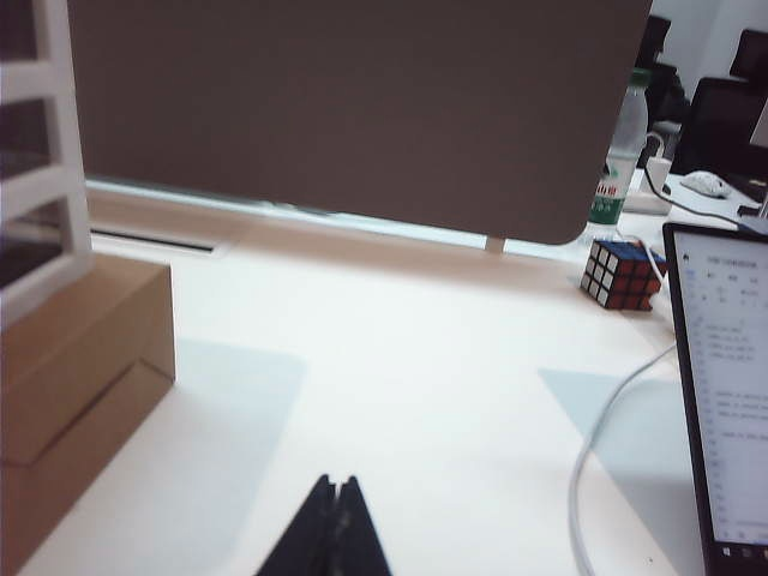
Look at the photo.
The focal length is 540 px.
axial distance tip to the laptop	9.6 in.
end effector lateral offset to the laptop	Right by 8.3 in.
